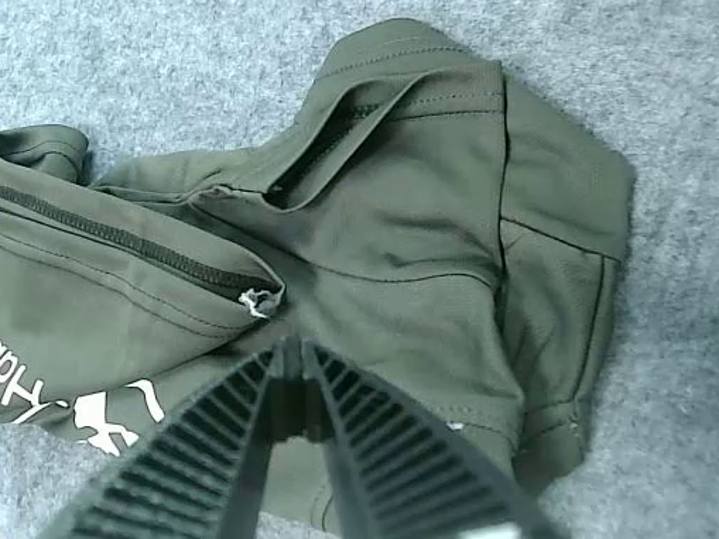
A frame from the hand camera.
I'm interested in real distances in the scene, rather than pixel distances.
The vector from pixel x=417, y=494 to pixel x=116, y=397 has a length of 20 cm.
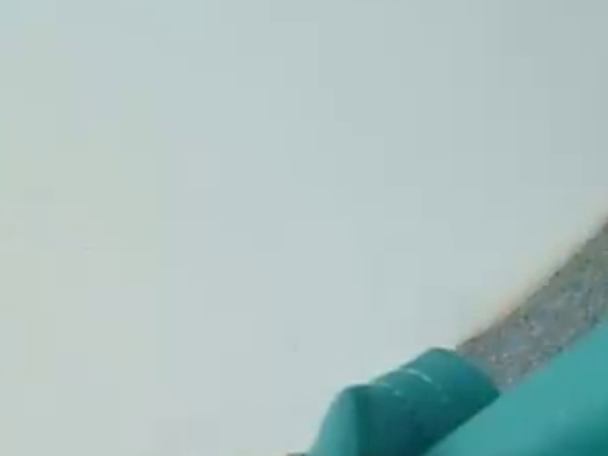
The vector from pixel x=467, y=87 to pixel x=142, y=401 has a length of 21 cm.
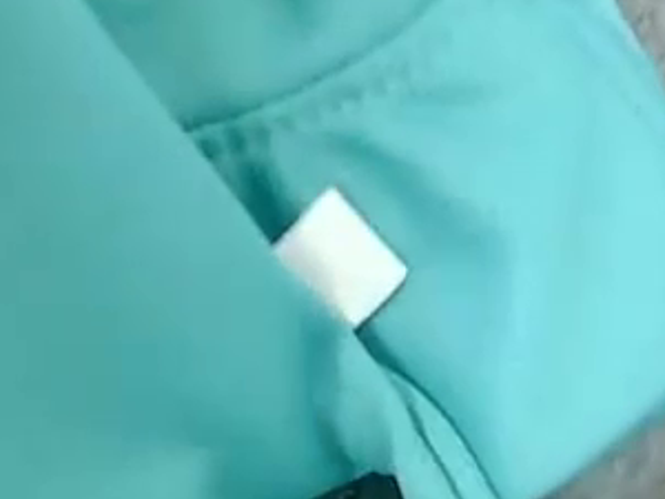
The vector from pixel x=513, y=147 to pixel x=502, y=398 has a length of 3 cm.
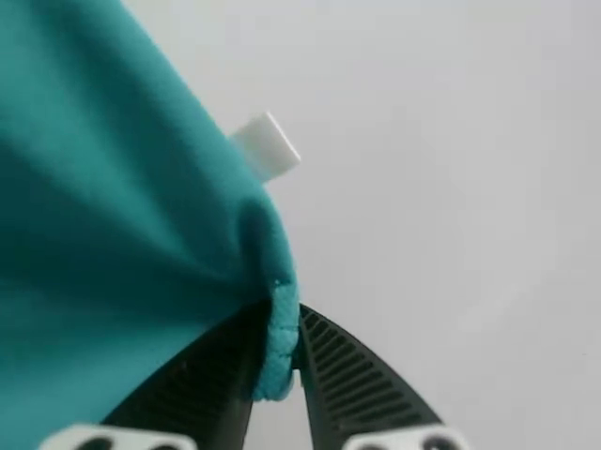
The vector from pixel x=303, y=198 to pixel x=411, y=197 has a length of 8 cm.
